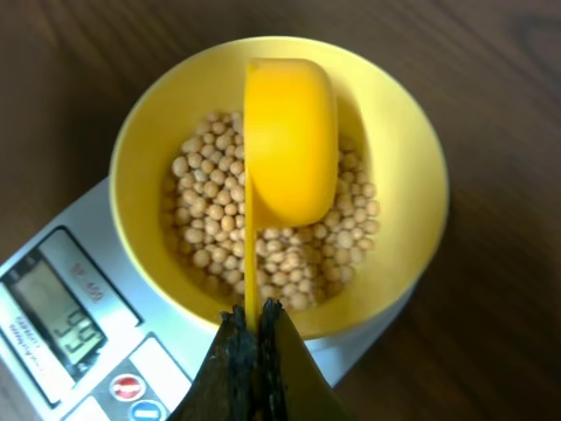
Which way and how far, horizontally and vertically, to line the fingers up with the yellow scoop (cm)? Use signs: + is right and up.

[1.4, 5.3]

Tell me the gap between the fingertips and the display. I need it in cm.

11.8

In the gripper's camera frame: up or down to point at the scale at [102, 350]?

down

I need the approach-axis distance from the fingertips to the scale. I need it in cm.

5.9

Q: how far are the fingertips from the small pale yellow bowl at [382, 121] (cm)?

10.5

How far should I advance the hand so its fingertips are level with the yellow scoop (cm)?

5.2

Left of the end effector or right of it, where's the scale?

left

